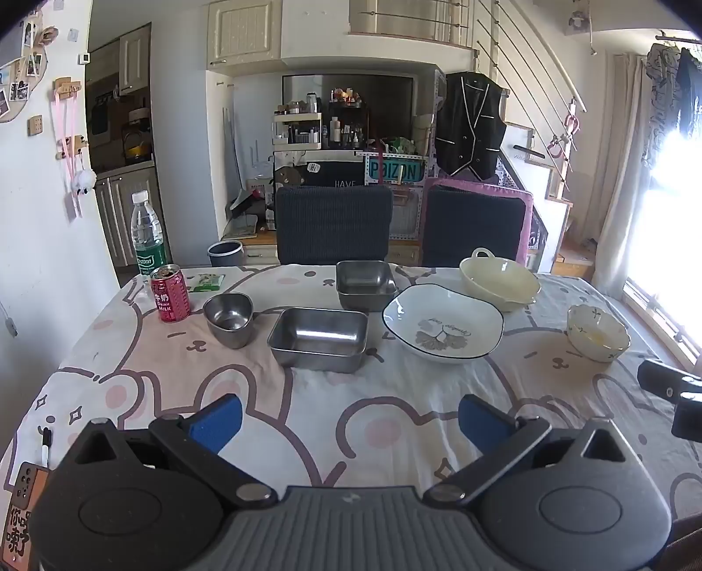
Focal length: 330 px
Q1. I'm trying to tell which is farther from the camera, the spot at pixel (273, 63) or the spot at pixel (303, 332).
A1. The spot at pixel (273, 63), by depth.

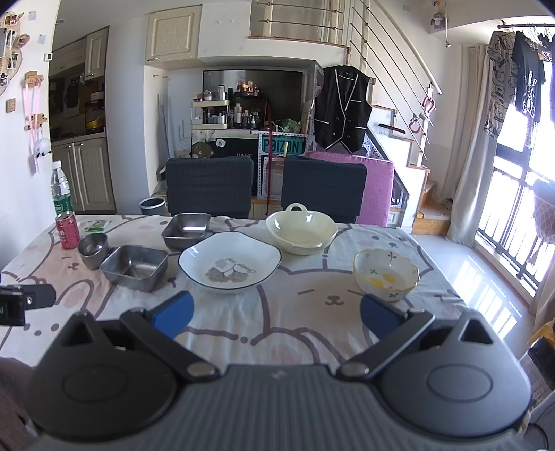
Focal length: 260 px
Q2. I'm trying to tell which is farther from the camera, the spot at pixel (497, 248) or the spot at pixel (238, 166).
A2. The spot at pixel (497, 248), by depth.

